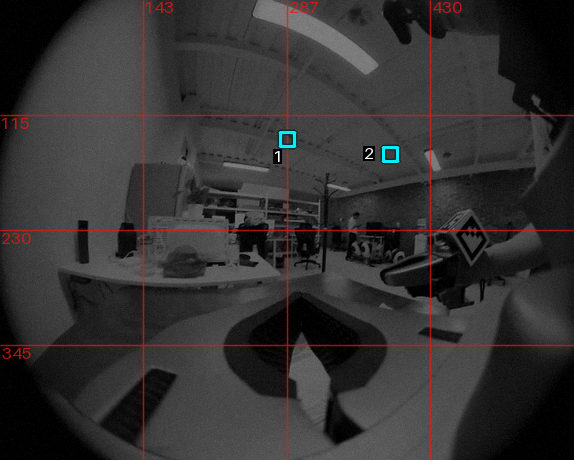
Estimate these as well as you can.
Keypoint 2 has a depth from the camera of 9 feet.
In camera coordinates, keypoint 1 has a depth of 8 feet.
